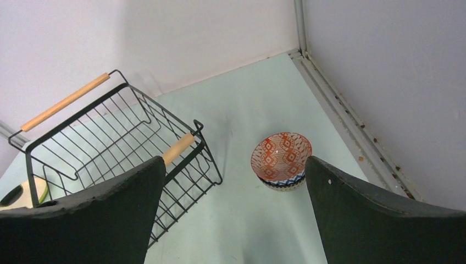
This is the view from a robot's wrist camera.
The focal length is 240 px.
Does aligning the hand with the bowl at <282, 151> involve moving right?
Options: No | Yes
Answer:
Yes
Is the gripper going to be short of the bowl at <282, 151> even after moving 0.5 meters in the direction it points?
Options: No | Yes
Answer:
No
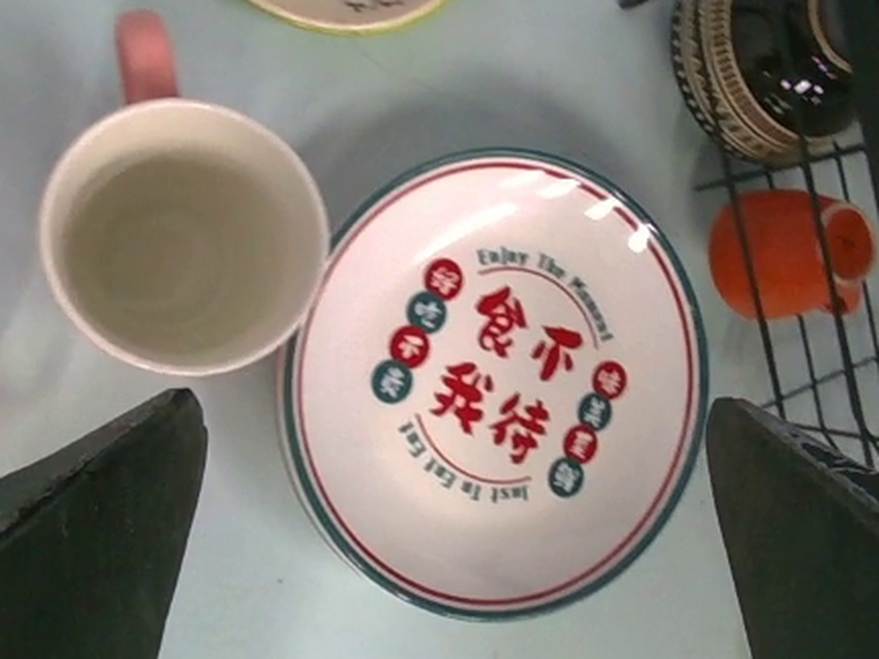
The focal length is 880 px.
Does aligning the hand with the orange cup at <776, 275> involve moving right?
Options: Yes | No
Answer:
Yes
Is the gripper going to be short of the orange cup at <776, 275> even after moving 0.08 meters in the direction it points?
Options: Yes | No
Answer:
Yes
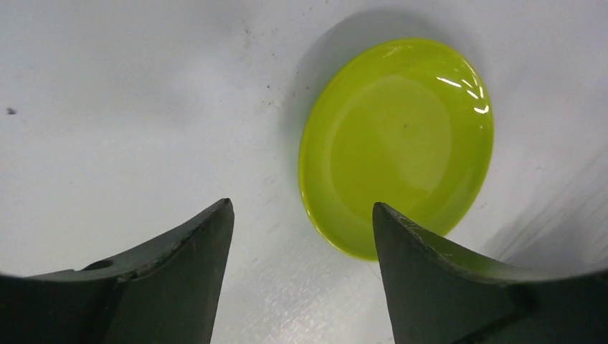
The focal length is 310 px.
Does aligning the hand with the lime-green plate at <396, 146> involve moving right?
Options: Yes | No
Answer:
Yes
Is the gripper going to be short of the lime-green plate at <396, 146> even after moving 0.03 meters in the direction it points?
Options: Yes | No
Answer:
Yes
